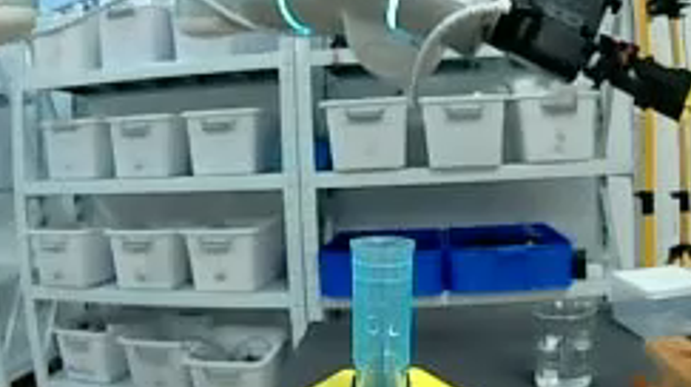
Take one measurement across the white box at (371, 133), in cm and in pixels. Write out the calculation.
True span ~ 25.4 cm
Opposite edges: (328, 133), (405, 133)
Span in the image = 405 - 328 = 77 px
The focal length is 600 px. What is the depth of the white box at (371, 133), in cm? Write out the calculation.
Depth = focal length * true span / span in the image = 600 * 25.4 / 77 = 197.9 cm
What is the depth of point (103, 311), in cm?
238.1
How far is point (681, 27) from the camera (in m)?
2.112
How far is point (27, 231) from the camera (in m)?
2.104
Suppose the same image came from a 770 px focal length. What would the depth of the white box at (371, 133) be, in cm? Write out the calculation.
Depth = focal length * true span / span in the image = 770 * 25.4 / 77 = 254.0 cm
